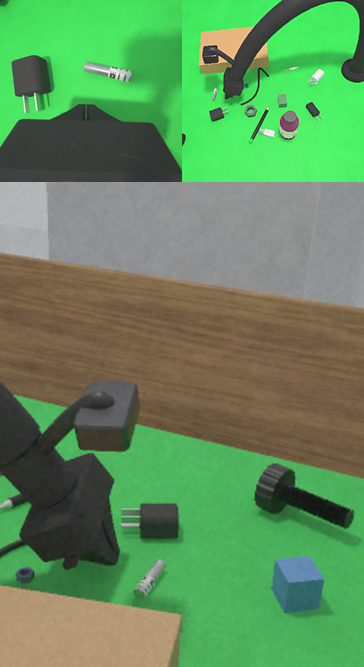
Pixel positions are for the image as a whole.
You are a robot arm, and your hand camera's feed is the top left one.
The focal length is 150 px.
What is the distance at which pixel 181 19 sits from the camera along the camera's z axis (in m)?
0.139

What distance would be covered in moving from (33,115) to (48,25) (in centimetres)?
10.1

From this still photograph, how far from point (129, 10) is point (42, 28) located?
3.68 inches

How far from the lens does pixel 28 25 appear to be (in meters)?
0.177

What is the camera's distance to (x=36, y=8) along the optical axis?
17.6 cm

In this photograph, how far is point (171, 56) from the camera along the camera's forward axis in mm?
139

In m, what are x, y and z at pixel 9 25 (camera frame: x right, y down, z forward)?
(-0.098, -0.078, 0.183)

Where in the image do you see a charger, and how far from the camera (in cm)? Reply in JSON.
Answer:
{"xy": [30, 79], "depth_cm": 14.0}

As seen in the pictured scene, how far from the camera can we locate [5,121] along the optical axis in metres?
0.173

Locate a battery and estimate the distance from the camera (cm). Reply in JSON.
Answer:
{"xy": [108, 71], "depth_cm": 14.0}

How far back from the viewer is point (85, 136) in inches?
2.93

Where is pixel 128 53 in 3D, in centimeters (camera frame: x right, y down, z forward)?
(3.5, -3.5, 14.8)

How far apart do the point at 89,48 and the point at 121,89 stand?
0.175ft

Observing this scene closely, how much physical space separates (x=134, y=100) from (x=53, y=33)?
11.0 cm

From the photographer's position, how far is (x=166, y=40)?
5.54 inches

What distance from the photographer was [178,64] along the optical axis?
5.39 inches
